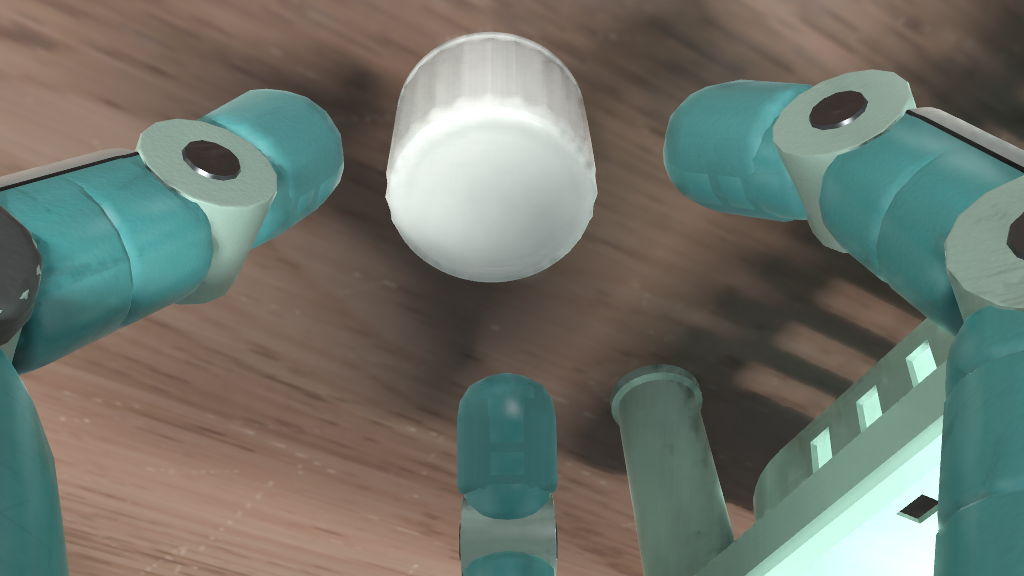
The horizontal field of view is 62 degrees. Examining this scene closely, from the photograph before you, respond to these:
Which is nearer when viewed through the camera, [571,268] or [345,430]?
[571,268]

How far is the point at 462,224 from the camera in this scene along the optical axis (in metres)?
0.15

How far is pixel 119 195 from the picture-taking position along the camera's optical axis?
86mm

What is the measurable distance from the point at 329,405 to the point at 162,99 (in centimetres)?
8.7

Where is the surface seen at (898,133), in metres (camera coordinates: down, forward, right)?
(-0.017, 0.092, 0.042)

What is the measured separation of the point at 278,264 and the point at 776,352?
12.1 centimetres

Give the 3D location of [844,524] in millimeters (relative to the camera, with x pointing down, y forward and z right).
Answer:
(37, 134, 52)

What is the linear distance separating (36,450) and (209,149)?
0.04 metres

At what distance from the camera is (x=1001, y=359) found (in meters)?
0.07

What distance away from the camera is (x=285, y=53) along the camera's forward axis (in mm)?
160

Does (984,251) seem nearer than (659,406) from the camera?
Yes

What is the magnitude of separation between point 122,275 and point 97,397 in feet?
0.49

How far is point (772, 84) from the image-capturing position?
0.368 feet

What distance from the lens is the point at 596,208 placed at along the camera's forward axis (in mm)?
183

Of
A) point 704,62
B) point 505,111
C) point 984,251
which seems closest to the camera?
point 984,251

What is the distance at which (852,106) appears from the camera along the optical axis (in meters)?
0.10

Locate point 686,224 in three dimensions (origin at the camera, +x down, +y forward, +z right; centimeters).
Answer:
(-1.4, 18.6, 3.8)

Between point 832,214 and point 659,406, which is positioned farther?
point 659,406

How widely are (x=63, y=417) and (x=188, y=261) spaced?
154 millimetres

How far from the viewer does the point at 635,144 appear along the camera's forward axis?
0.17 meters

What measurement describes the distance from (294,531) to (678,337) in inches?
5.02

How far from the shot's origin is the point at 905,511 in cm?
25.0

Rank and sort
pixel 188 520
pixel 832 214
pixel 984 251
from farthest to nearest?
pixel 188 520 > pixel 832 214 > pixel 984 251
